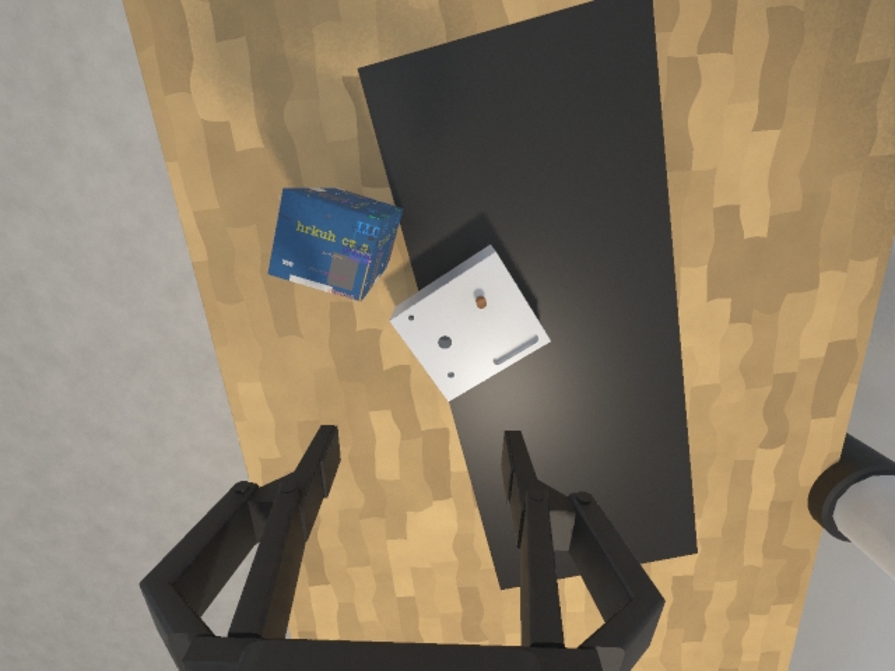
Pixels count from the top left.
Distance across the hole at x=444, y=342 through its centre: 1.1 centimetres
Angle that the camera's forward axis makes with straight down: 19°
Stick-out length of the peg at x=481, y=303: 1.0 centimetres
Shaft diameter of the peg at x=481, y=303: 0.8 centimetres
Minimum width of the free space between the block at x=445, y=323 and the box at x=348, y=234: 3.1 centimetres
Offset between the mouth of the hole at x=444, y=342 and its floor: 2.0 centimetres
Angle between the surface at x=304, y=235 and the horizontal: 0°
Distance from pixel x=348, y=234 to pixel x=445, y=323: 12.0 centimetres
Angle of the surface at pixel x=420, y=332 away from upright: 90°
